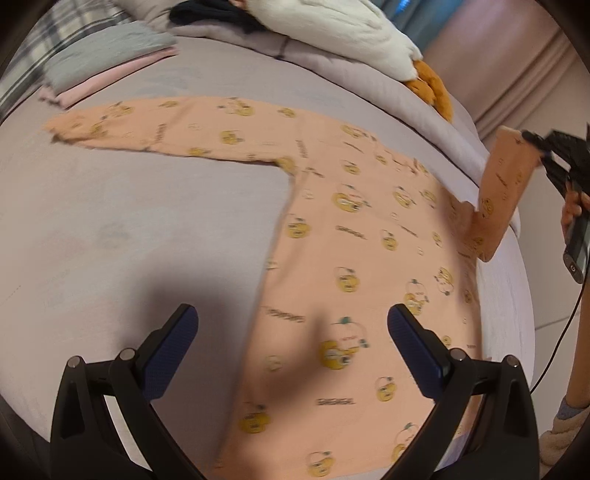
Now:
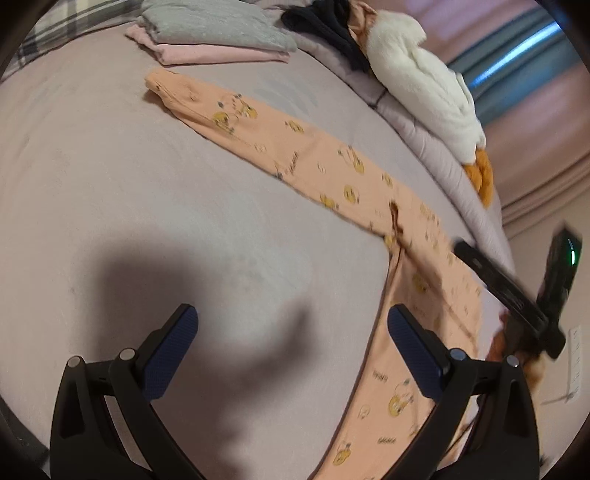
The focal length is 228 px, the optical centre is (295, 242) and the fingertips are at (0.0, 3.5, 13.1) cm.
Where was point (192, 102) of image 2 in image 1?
[76, 127]
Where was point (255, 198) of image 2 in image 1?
[124, 175]
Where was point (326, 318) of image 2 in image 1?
[197, 259]
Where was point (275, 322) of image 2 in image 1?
[142, 272]
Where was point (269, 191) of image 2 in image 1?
[138, 164]
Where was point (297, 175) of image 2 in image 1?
[164, 142]
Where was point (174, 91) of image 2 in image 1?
[64, 126]
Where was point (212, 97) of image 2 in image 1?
[97, 115]
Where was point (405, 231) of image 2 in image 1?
[310, 151]
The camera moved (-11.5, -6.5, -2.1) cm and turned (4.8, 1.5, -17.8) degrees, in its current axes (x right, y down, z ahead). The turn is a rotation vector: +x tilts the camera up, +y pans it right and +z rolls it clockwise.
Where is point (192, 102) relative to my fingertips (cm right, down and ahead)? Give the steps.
Same point in image 1: (76, 127)
Lens distortion: too large to triangulate
Depth ~ 19.5 cm
Right of the camera ~ -11.2 cm
Down from the camera ~ -15.2 cm
Offset = (right, down, depth) - fingertips = (-11.2, -15.2, 19.5) - (0.0, 3.5, 13.1) = (-11.2, -18.7, 6.4) cm
If I closed now, would that point be between the fingertips? no
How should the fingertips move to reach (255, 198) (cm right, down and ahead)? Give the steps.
Same point in image 1: (124, 175)
Lens distortion: too large to triangulate
Depth ~ 20.2 cm
Right of the camera = (x - centre x) * depth / focal length = (255 - 295) * 20.2 / 228 = -3.5 cm
Down from the camera = (y - centre y) * depth / focal length = (198 - 242) * 20.2 / 228 = -3.9 cm
Offset = (right, down, depth) - fingertips = (-3.5, -3.9, 20.2) - (0.0, 3.5, 13.1) = (-3.5, -7.4, 7.1) cm
If I closed now, would that point be between the fingertips? no
